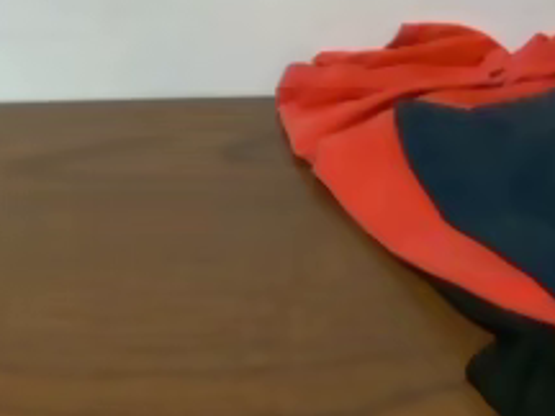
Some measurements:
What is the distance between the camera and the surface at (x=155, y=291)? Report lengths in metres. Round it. 0.41 metres
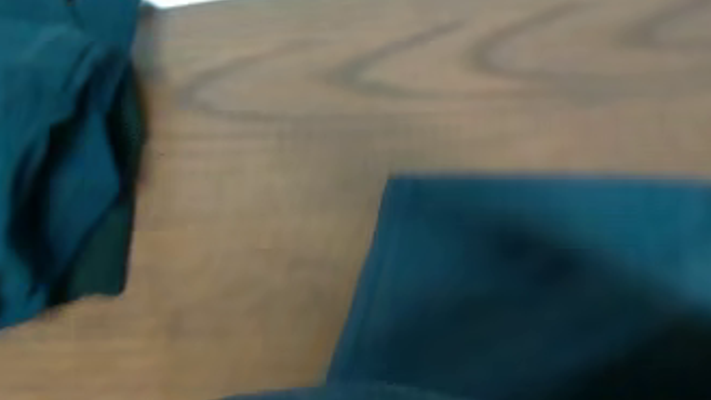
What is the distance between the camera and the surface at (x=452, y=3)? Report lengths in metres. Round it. 0.52 metres
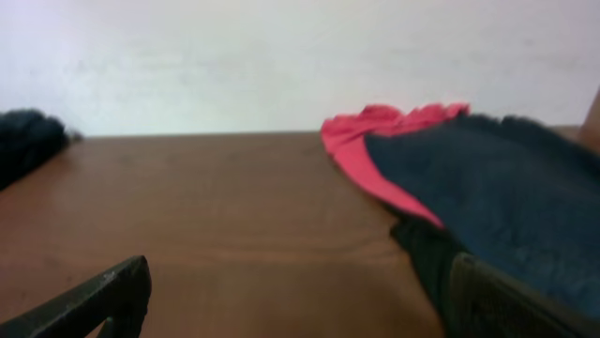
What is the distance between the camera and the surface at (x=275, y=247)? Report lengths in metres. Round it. 0.34 metres
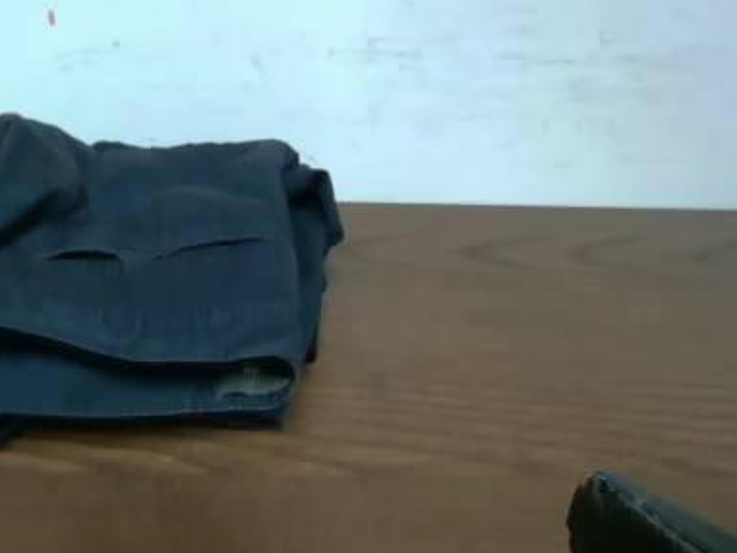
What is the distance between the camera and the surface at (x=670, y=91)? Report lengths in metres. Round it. 0.62 metres
